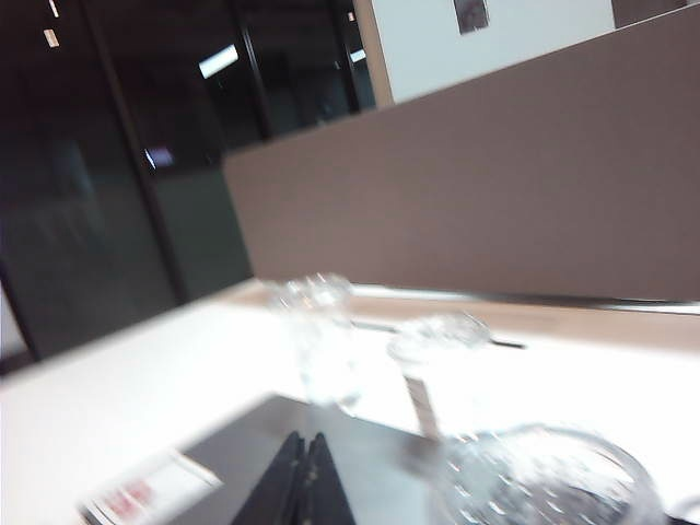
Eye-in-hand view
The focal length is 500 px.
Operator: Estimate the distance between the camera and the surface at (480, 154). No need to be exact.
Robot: Around 2ft.
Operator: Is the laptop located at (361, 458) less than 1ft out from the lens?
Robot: No.
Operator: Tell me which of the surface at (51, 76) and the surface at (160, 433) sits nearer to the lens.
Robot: The surface at (160, 433).
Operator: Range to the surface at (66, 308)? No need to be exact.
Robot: Around 9ft.
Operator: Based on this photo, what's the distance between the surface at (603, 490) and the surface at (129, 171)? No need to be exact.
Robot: Around 10ft.
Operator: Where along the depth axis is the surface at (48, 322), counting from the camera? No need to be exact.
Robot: Around 9ft.
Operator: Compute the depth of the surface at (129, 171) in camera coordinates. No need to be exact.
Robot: Around 10ft.
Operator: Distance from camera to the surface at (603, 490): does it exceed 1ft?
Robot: No.
